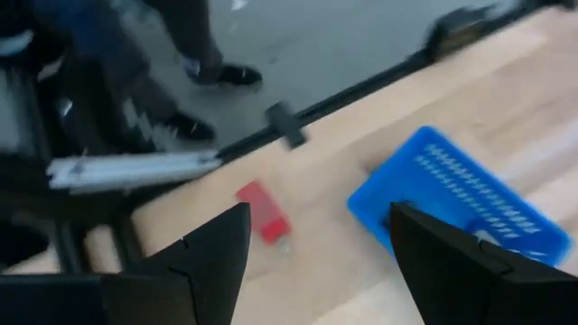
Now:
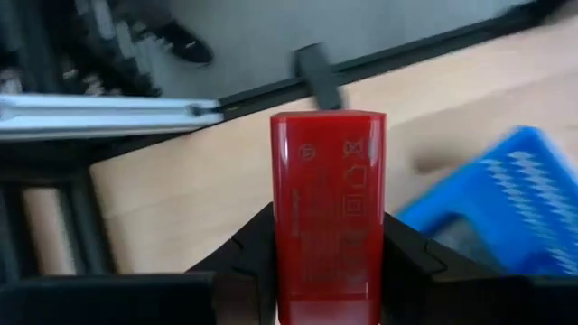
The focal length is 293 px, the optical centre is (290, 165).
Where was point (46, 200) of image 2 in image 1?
[103, 240]
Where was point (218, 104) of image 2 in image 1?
[217, 152]
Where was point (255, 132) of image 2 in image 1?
[247, 168]
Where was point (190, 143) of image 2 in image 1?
[202, 184]
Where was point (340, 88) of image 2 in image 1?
[302, 129]
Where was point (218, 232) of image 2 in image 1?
hidden
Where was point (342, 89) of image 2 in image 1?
[304, 129]
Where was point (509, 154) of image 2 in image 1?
[425, 148]
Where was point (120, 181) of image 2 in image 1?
[154, 219]
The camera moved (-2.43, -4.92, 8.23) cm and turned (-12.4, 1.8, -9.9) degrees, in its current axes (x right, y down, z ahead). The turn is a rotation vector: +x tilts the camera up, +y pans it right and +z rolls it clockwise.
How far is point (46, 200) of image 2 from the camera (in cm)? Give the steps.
Match in image 1: (103, 240)
Lens distortion: small
Without the rotation = (103, 240) rotated by (12.4, -1.8, 9.9) degrees = (89, 142)
Shift in y = 142 − 200 = -58 px
Pixels from centre = 142 − 165 = -23 px
Depth = (focal length × move down − pixels from centre × move ahead) / shift = (293 × (-4.92) − (-23) × 8.23) / (-58) = (-1441.56 − (-189.29)) / (-58) = -1252.27 / (-58) = 21.6 cm
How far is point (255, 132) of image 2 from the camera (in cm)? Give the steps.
Match in image 1: (247, 168)
Lens distortion: small
Without the rotation = (247, 168) rotated by (12.4, -1.8, 9.9) degrees = (242, 95)
Shift in y = 95 − 132 = -37 px
Pixels from centre = 95 − 165 = -70 px
Depth = (focal length × move down − pixels from centre × move ahead) / shift = (293 × (-4.92) − (-70) × 8.23) / (-37) = (-1441.56 − (-576.1)) / (-37) = -865.46 / (-37) = 23.4 cm
